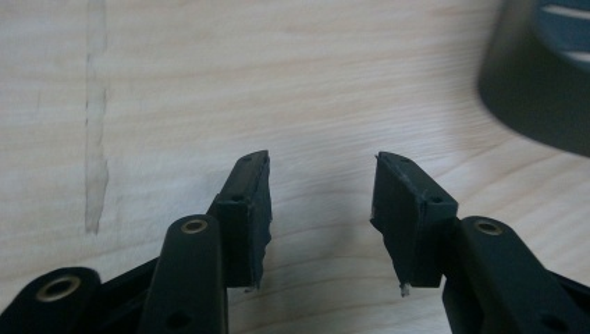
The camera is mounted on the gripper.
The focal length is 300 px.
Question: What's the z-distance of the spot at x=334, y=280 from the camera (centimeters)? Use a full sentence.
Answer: The spot at x=334, y=280 sits 10.8cm from the camera.

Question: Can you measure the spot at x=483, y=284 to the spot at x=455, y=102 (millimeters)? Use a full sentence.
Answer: Between the spot at x=483, y=284 and the spot at x=455, y=102, the distance is 117mm.

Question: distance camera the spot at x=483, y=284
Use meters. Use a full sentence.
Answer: The spot at x=483, y=284 sits 0.055m from the camera.

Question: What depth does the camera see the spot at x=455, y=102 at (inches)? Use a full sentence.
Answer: The spot at x=455, y=102 is at a depth of 5.8in.

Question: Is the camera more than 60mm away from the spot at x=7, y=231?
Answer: yes

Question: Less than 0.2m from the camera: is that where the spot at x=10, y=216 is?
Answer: yes

